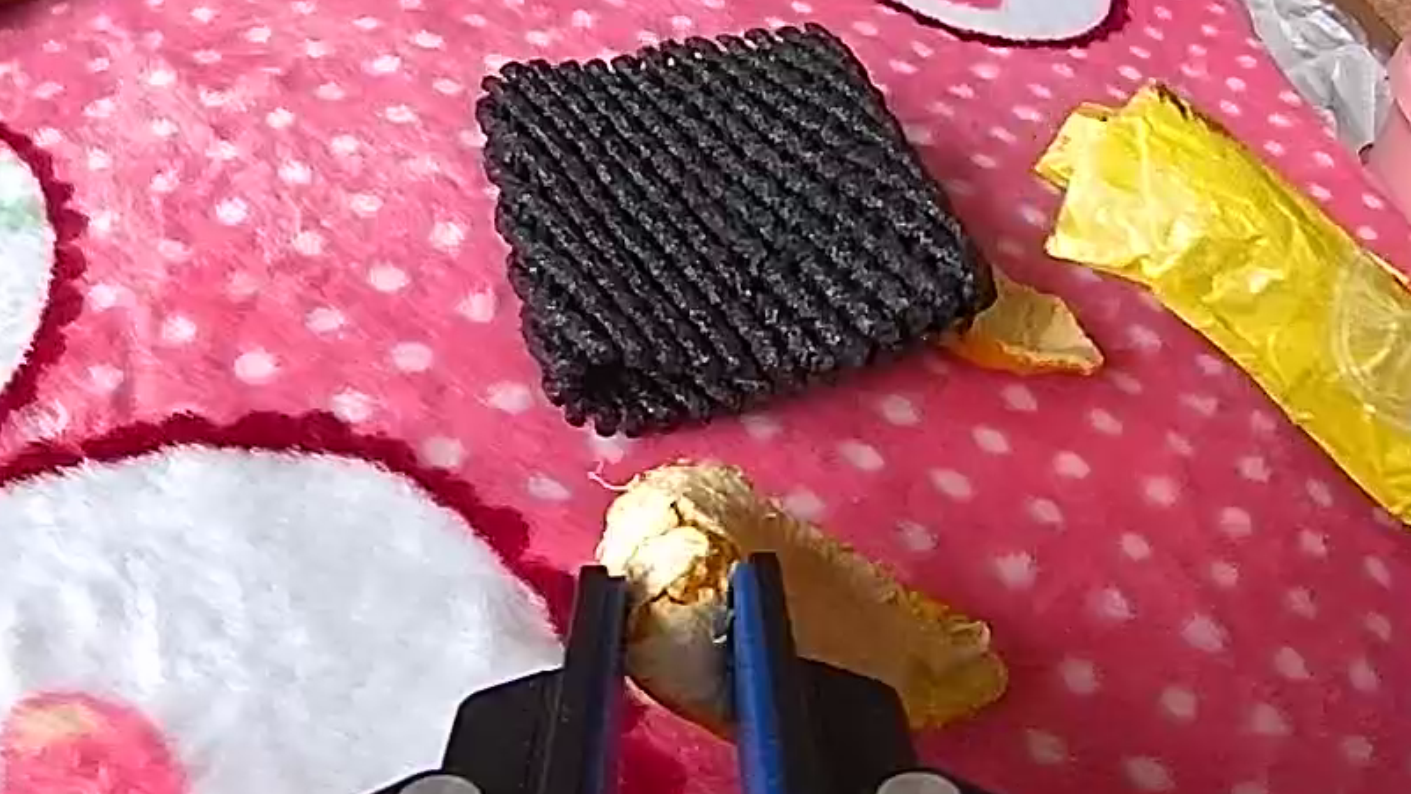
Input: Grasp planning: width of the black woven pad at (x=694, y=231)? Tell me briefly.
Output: Something like 8.0 cm.
